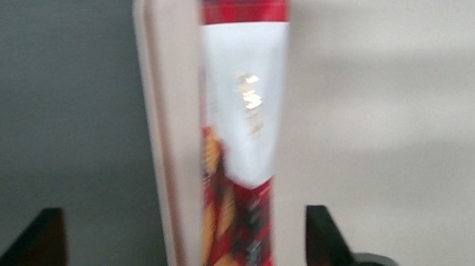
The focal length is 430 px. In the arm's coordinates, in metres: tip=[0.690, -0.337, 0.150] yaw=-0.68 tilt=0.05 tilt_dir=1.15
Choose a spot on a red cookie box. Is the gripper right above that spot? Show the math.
Red cookie box: pixel (239, 169)
Spot straight below the gripper: (198, 125)
Error right in the image ≈ 0.023 m
Error up in the image ≈ 0.005 m (measured parallel to the ground, though from here the point appears below the landing spot)
Image right, in the arm's axes = (cos(yaw), sin(yaw)) = (cos(-0.68), sin(-0.68)) = (0.778, -0.629)
Image up, in the arm's axes = (-sin(yaw), cos(yaw)) = (0.629, 0.778)
Move = error right · image right + error up · image up = 0.023 · (0.778, -0.629) + 0.005 · (0.629, 0.778) = (0.021, -0.011) m
Target = tip + move = (0.690, -0.337) + (0.021, -0.011) = (0.711, -0.348) m
Length of the move = √(0.021² + (-0.011)²) = 0.024 m
Lined up (within 0.02 m)? 0.024 ≥ 0.02, so no
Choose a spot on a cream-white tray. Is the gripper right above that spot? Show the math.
Cream-white tray: pixel (412, 114)
Spot straight below the gripper: (198, 125)
Error right in the image ≈ 0.153 m
Error up in the image ≈ 0.005 m
Image right, in the arm's axes = (cos(yaw), sin(yaw)) = (cos(-0.68), sin(-0.68)) = (0.778, -0.629)
Image up, in the arm's axes = (-sin(yaw), cos(yaw)) = (0.629, 0.778)
Move = error right · image right + error up · image up = 0.153 · (0.778, -0.629) + 0.005 · (0.629, 0.778) = (0.122, -0.092) m
Target = tip + move = (0.690, -0.337) + (0.122, -0.092) = (0.812, -0.429) m
Length of the move = √(0.122² + (-0.092)²) = 0.153 m
Lined up (within 0.02 m)? 0.153 ≥ 0.02, so no
